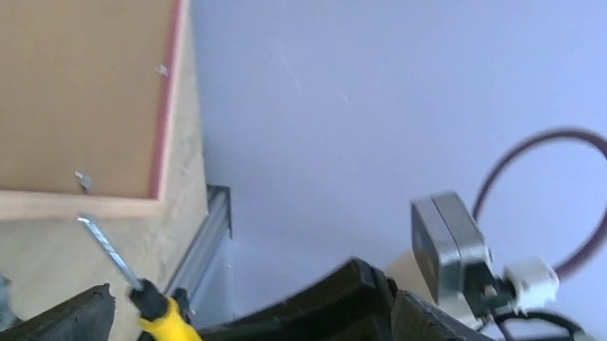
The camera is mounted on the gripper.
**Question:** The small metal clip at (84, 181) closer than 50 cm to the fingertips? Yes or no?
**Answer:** Yes.

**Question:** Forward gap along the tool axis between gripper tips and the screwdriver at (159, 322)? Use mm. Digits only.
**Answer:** 30

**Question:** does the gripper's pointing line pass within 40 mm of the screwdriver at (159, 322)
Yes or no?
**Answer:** No.

